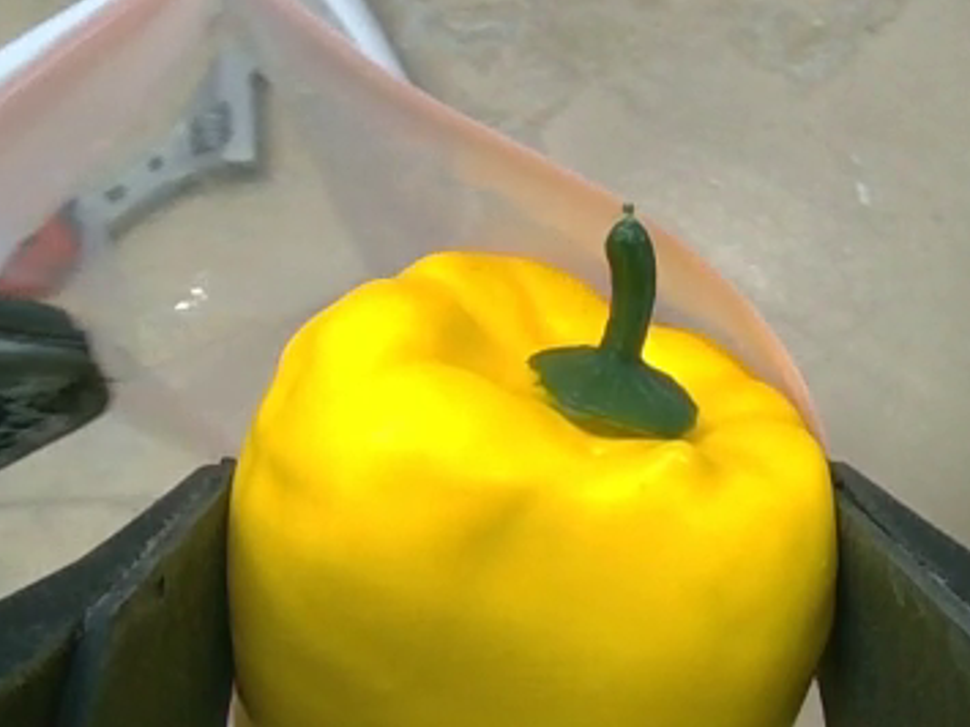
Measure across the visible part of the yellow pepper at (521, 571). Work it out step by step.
True size ≈ 6.5 cm
Edges: (230, 571), (834, 571)
Size in pixels = 834 − 230 = 604 px
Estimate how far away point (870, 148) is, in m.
0.428
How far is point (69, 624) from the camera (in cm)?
9.4
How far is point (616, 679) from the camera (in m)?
0.117
